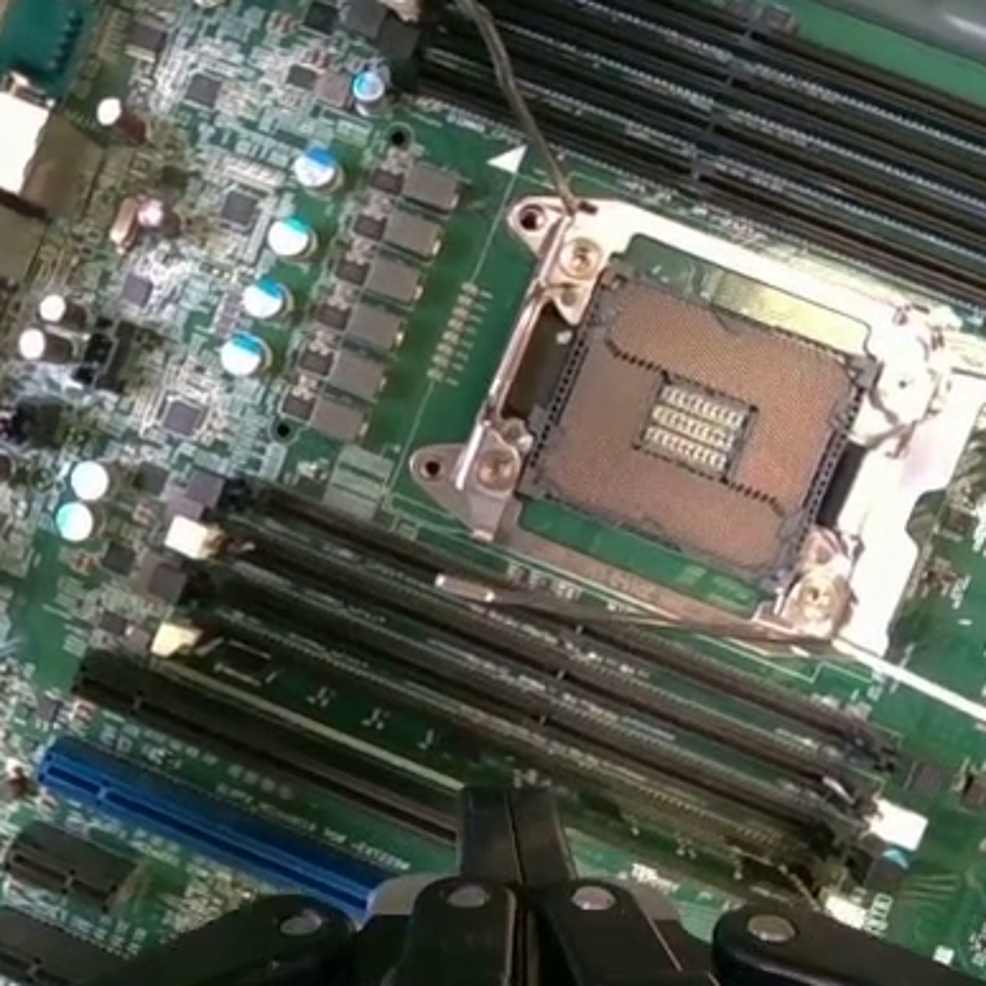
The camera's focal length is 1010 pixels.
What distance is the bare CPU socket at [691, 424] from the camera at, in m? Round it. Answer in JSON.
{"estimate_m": 0.21}
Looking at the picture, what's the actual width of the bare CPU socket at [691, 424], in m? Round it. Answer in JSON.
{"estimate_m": 0.06}
